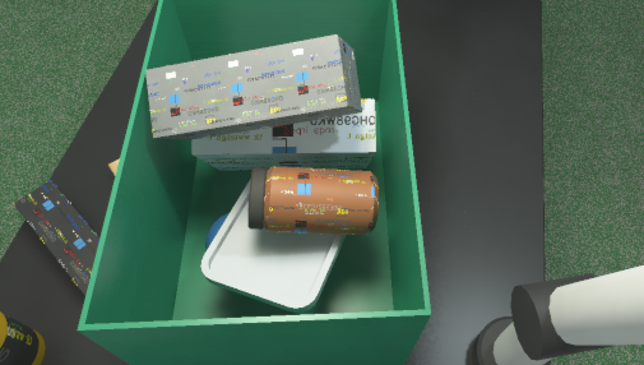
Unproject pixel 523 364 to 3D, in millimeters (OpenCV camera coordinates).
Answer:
(199, 178, 520)

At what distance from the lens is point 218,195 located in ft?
2.35

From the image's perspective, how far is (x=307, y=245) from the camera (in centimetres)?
58.9

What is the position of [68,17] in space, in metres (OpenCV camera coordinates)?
(-0.890, -0.590, 1.959)

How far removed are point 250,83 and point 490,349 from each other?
379 mm

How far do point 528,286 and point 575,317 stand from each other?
2.69 inches

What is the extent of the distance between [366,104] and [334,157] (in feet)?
0.25

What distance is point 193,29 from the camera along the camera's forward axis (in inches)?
26.14

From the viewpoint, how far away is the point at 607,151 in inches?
64.47

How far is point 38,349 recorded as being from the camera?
620 millimetres

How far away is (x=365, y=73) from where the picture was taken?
2.396ft

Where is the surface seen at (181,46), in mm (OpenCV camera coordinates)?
(-169, -167, 662)

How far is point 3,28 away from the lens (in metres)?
1.93

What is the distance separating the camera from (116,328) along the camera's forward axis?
1.373ft

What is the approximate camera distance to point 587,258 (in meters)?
1.47
